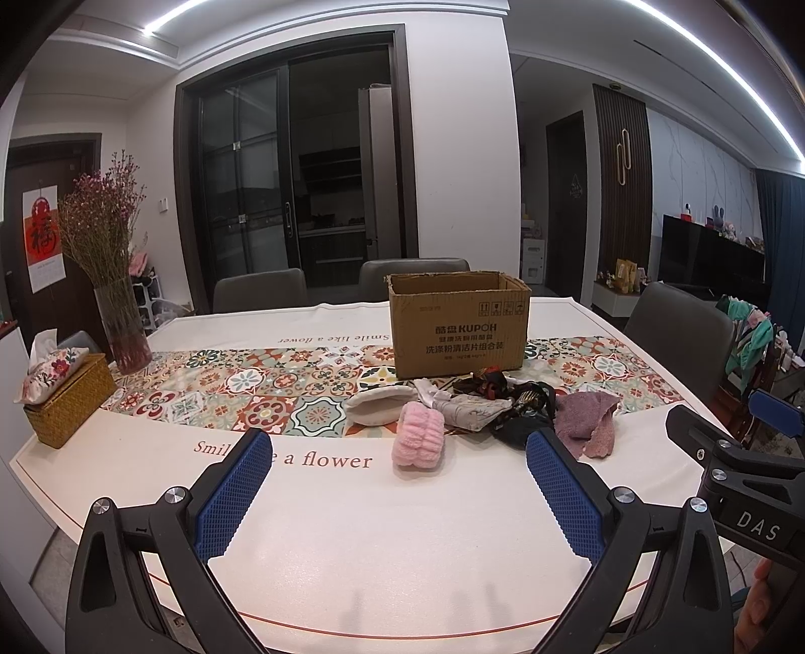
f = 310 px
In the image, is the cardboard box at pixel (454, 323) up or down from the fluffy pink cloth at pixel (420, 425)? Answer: up
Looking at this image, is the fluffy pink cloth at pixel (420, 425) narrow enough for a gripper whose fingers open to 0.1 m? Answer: yes
